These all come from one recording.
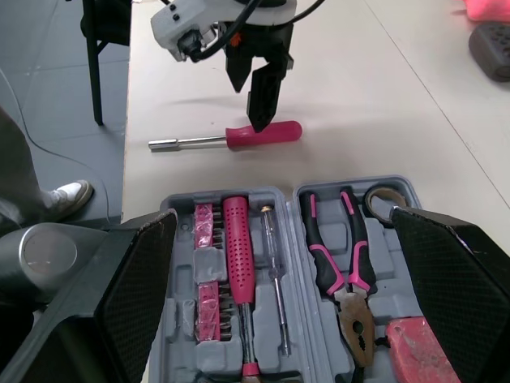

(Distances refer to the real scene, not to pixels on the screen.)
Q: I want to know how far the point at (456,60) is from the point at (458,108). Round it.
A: 10 centimetres
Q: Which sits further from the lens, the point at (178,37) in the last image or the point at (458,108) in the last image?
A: the point at (458,108) in the last image
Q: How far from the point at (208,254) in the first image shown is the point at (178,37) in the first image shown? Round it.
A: 18 centimetres
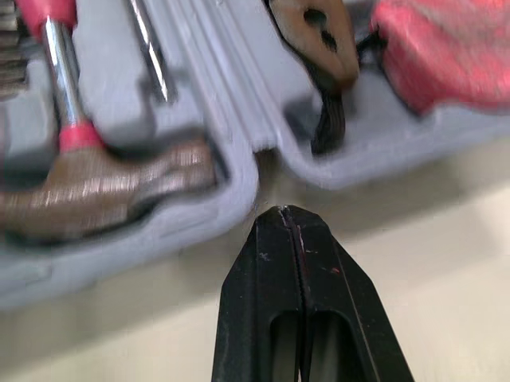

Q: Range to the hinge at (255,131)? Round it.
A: 9 centimetres
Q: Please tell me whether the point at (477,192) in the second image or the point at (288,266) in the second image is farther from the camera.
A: the point at (477,192) in the second image
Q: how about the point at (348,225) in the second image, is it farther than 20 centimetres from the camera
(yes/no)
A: no
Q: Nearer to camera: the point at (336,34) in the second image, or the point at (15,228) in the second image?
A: the point at (15,228) in the second image
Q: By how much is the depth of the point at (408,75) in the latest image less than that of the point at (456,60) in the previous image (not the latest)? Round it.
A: 34 centimetres
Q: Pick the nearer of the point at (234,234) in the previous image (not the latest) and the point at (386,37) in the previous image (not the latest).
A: the point at (234,234) in the previous image (not the latest)
